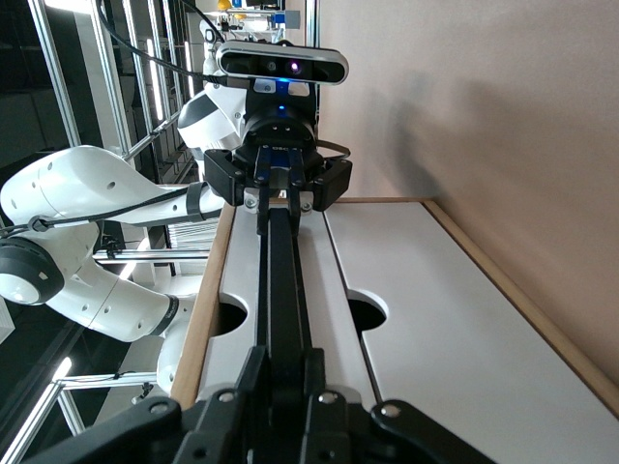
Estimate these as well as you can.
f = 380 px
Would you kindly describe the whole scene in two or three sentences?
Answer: A black gripper reaches up from the bottom of the picture, in front of white panels that have wooden edging and dark rounded cut-outs. Beyond it are white robot arm segments with black cables, and a camera mounted above another black mechanism. A metal frame with bright lights stands on the left, and a plain beige-pink wall is on the right.
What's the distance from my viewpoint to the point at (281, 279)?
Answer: 192 mm
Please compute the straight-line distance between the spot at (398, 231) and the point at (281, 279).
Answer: 144 mm
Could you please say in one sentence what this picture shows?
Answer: It shows a view along a black gripper towards white robot arms, a camera with a silver front rim, and white panels with wooden edges and dark rounded cut-outs.
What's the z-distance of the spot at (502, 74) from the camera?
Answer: 250 mm
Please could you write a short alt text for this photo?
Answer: White robot arms and black grippers beside white panels with wooden edges.
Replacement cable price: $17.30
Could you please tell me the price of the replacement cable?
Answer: The replacement cable costs $17.30.
